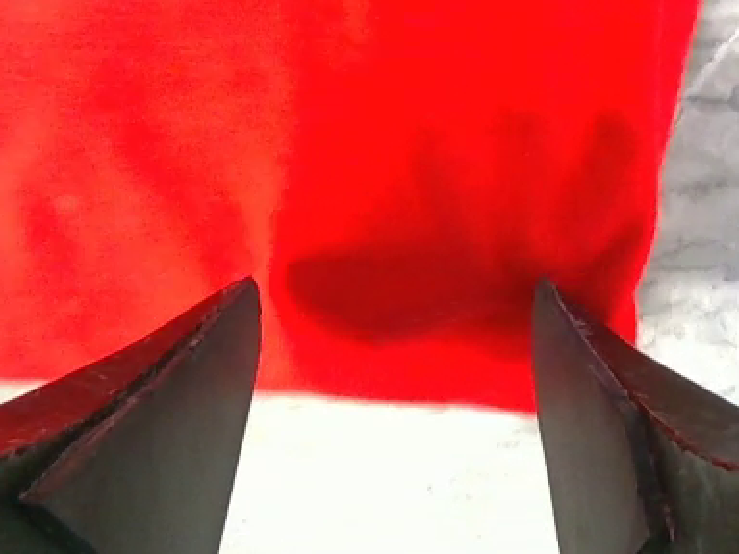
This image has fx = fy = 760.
Q1. depth from camera for the spot at column 420, row 397
(Unit: centimeters)
A1. 18.1

Q2. What depth does the camera see the spot at column 430, row 272 at (centimeters)?
A2. 16.0

Q3. Depth reading at the spot at column 493, row 91 (centimeters)?
A3. 13.9

Q4. Can you tell how far the spot at column 72, row 306 is from the camera (centimeters)?
A4. 18.5

